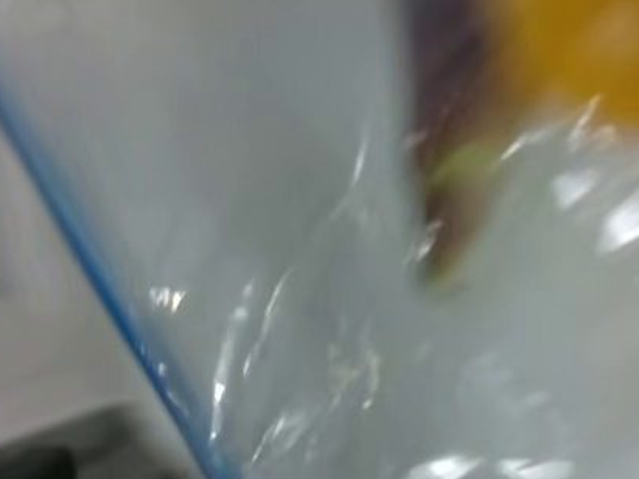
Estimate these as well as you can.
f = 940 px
bag pixel	column 391, row 361
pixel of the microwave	not visible
